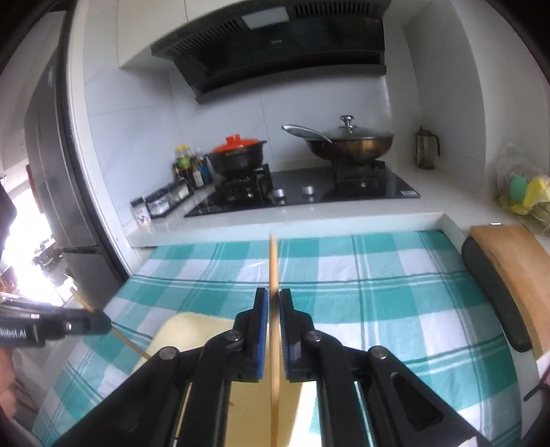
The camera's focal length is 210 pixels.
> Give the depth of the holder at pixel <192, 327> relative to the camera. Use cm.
About 20.6cm
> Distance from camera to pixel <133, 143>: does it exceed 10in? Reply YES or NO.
YES
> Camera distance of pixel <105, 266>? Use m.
About 0.749m
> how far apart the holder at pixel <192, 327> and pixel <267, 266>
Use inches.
About 10.6in
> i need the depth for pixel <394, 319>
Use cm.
About 27.4cm
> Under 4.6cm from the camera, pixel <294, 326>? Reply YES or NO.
NO
